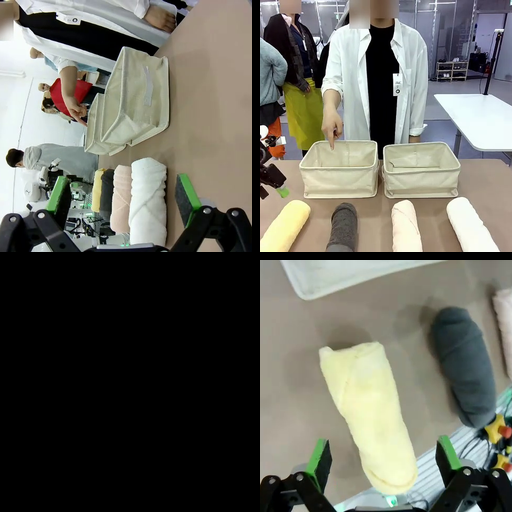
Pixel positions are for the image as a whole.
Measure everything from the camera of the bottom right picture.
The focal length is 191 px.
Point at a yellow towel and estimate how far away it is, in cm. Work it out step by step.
Pixel: (367, 412)
Opposite edges: (347, 425), (400, 408)
Apparent span = sqrt((400 - 347)^2 + (425 - 408)^2) = 56 px
Physical span ≈ 6.8 cm
Depth = focal length * physical span / apparent span = 191 * 6.8 / 56 = 23.2 cm
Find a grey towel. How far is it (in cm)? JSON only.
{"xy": [464, 365], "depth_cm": 26.2}
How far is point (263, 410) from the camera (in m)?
0.231
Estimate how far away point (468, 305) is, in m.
0.317
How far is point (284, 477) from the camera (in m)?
0.258
